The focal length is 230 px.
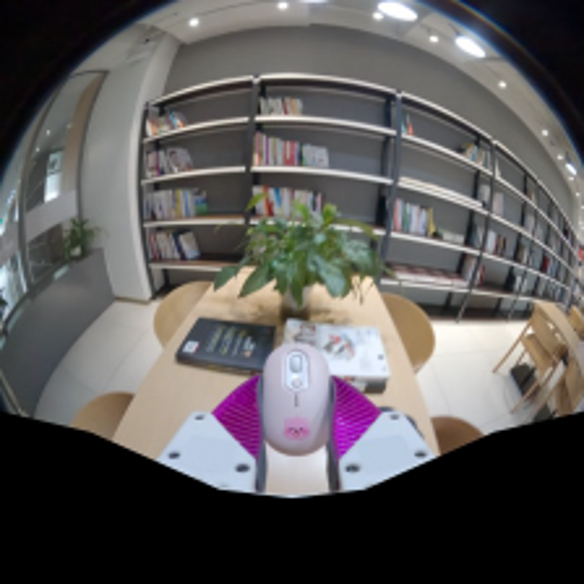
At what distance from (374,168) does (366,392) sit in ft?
6.11

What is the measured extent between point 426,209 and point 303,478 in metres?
2.10

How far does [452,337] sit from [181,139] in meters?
3.32

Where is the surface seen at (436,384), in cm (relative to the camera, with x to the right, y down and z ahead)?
(109.2, 70.7, 136.1)

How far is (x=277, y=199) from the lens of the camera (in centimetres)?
175.9

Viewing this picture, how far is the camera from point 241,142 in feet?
5.47

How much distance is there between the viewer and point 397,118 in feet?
3.90

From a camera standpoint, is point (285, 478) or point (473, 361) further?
point (473, 361)

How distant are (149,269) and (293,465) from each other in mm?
2340

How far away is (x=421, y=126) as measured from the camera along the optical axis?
138.6 cm

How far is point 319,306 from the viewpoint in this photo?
32.32 inches

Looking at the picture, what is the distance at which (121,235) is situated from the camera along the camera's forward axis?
68.54 inches

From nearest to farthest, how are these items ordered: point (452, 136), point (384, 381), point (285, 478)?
1. point (285, 478)
2. point (384, 381)
3. point (452, 136)

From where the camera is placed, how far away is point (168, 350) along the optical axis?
564 mm

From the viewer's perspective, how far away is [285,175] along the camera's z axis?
1812 millimetres

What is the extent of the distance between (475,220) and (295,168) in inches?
75.44

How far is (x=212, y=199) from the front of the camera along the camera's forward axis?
6.414 ft

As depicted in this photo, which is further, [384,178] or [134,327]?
[134,327]

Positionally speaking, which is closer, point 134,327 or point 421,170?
point 421,170

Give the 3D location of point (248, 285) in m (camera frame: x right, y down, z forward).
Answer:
(-0.110, -0.015, 0.569)

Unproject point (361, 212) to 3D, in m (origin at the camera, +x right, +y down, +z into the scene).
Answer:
(0.621, -0.714, 1.919)

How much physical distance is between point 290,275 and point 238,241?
1.81 meters

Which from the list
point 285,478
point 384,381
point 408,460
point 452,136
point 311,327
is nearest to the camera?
point 408,460
